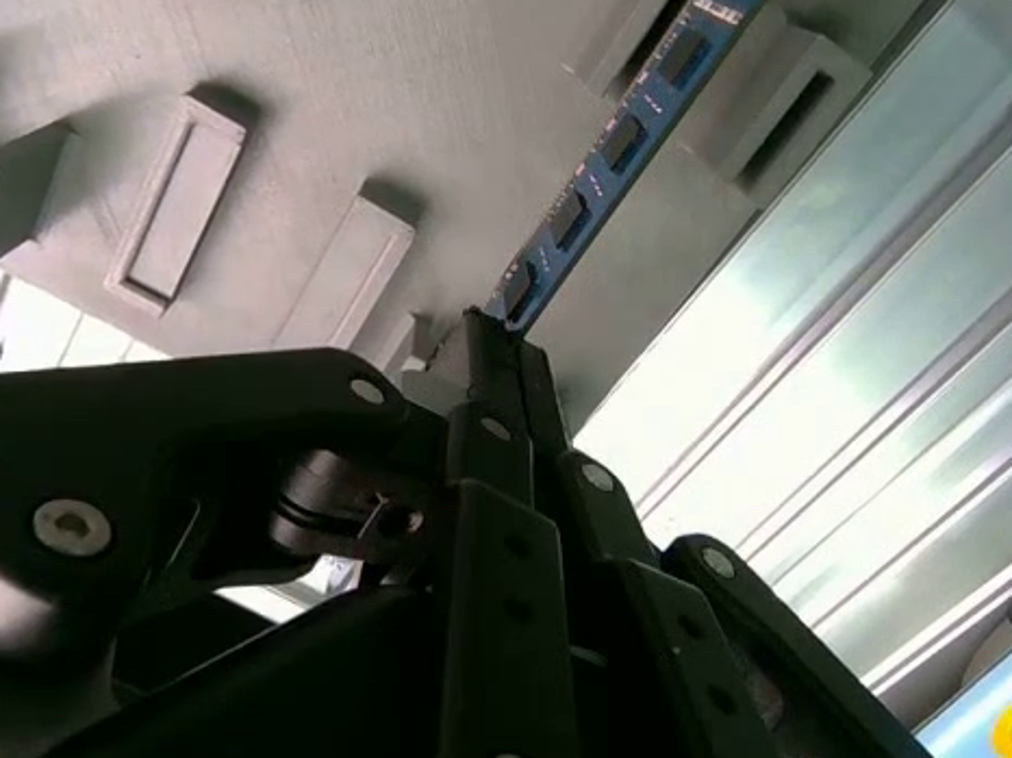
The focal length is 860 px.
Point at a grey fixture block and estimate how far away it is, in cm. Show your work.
Pixel: (185, 185)
Edges: (145, 190), (208, 218)
Size in the image = √((208 − 145)² + (218 − 190)²) = 69 px
Real size ≈ 1.6 cm
Depth = focal length × real size / size in the image = 860 × 1.6 / 69 = 19.9 cm
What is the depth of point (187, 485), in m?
0.091
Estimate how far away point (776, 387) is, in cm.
25.0
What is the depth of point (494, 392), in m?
0.138
